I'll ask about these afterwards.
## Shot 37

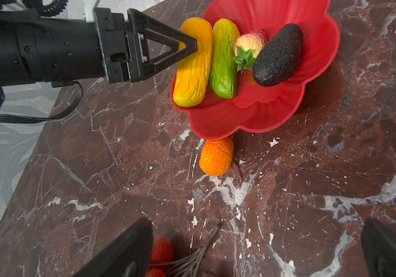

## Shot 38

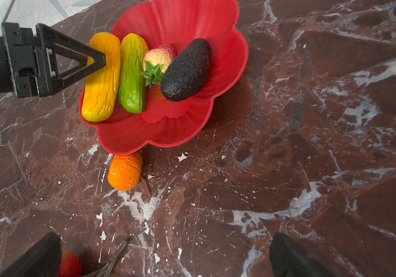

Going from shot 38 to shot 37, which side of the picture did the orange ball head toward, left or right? right
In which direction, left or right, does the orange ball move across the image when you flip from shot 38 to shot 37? right
